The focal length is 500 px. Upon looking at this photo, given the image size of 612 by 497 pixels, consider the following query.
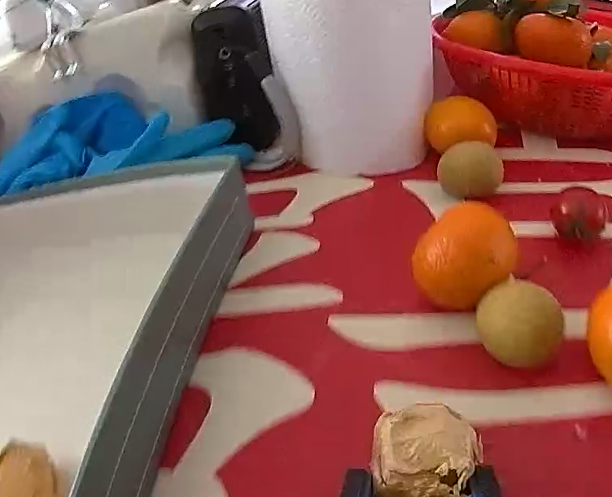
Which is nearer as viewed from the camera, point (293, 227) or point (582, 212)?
point (582, 212)

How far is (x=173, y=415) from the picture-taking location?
5.97 inches

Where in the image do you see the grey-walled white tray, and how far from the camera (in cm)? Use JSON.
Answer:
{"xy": [159, 324], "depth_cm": 14.7}

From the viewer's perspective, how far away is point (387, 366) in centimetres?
15.0

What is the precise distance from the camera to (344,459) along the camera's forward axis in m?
0.129

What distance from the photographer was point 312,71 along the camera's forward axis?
8.54 inches

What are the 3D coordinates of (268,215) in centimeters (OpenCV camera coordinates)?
(-1.7, -1.6, 23.1)

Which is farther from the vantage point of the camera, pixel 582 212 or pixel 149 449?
pixel 582 212

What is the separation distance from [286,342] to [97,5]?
225 mm

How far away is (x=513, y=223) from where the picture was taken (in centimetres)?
19.3

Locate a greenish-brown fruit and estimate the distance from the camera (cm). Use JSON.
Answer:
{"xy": [521, 322], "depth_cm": 13.0}

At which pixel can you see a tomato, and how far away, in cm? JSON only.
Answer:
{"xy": [580, 215], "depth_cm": 16.6}

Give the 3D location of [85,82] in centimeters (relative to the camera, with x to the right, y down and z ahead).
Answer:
(-13.0, -10.0, 26.0)

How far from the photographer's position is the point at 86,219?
0.238m

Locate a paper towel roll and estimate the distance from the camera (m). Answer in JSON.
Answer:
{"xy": [360, 64], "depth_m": 0.211}

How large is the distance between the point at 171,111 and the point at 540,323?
0.730 feet

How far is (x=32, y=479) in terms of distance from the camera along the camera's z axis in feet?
0.399

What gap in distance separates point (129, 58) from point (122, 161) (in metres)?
0.064

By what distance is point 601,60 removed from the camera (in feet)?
0.801

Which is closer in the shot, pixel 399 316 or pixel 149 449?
pixel 149 449

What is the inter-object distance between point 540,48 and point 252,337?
0.643ft
